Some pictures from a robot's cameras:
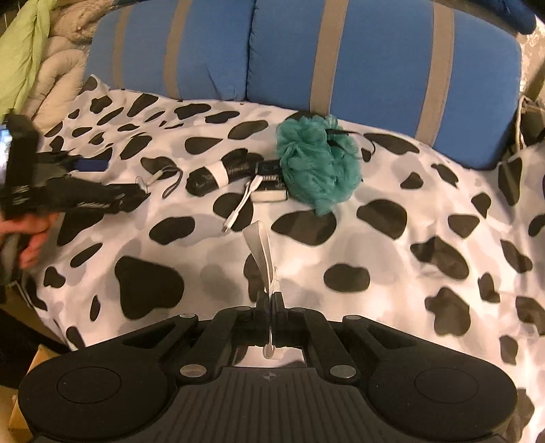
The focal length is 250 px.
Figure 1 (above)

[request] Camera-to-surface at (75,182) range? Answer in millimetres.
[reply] The distance from the camera to the surface at (75,182) is 213mm.
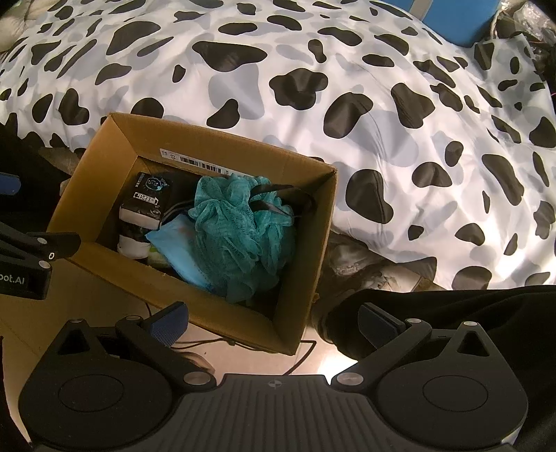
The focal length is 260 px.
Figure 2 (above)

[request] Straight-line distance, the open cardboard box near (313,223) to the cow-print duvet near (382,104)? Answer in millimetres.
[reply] Measured in 3D, the distance from the open cardboard box near (313,223) to the cow-print duvet near (382,104) is 195mm.
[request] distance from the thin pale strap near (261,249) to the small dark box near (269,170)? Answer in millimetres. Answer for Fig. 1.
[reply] From the thin pale strap near (261,249) to the small dark box near (269,170) it is 225mm.
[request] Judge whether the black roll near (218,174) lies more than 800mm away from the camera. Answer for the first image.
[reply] nope
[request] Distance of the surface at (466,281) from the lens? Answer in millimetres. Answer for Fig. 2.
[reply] The distance from the camera to the surface at (466,281) is 334mm.
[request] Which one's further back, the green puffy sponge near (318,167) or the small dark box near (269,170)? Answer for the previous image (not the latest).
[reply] Of the green puffy sponge near (318,167) and the small dark box near (269,170), the more distant from the viewpoint is the small dark box.
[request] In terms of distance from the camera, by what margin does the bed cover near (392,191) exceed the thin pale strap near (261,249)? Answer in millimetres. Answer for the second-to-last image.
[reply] Subtracting the depth of the thin pale strap near (261,249) from that of the bed cover near (392,191) gives 184mm.
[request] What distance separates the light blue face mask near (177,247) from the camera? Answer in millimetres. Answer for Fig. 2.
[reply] Relative to the camera, the light blue face mask near (177,247) sits at a depth of 288mm.
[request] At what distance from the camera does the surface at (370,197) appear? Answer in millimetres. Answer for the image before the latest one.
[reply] The surface at (370,197) lies at roughly 347mm from the camera.
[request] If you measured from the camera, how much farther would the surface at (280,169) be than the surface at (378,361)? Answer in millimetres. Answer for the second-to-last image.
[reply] Along the depth axis, the surface at (280,169) lies beyond the surface at (378,361) by 302mm.
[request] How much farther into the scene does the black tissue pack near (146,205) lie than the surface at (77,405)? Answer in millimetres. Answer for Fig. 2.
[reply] The black tissue pack near (146,205) sits deeper in the scene than the surface at (77,405), by 231mm.
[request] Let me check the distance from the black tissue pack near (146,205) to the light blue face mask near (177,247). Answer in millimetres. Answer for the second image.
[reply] Measured point to point, the black tissue pack near (146,205) and the light blue face mask near (177,247) are 61mm apart.
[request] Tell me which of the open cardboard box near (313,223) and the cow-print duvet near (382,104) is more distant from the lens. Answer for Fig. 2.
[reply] Of the open cardboard box near (313,223) and the cow-print duvet near (382,104), the one sitting further away is the cow-print duvet.
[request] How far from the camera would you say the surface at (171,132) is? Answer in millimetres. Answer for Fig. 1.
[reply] The surface at (171,132) sits 452mm from the camera.
